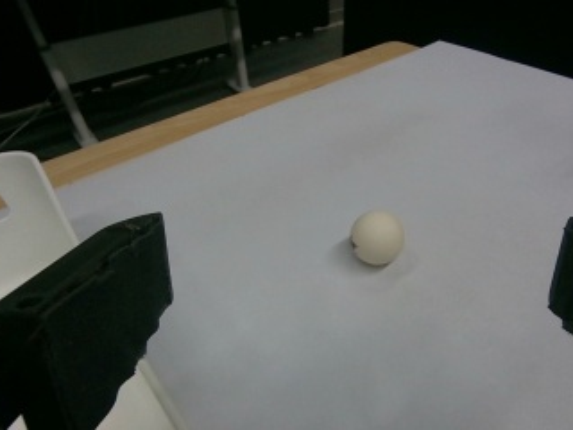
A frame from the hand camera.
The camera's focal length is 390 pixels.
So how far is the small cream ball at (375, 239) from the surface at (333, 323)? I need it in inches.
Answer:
2.5 in.
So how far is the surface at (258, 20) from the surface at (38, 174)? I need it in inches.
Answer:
88.9 in.
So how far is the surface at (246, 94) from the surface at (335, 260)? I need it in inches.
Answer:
14.0 in.
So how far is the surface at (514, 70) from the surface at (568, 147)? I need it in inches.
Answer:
8.2 in.
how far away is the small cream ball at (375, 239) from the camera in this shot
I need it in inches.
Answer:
10.5 in.
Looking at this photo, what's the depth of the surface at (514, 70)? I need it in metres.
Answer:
0.539 m.
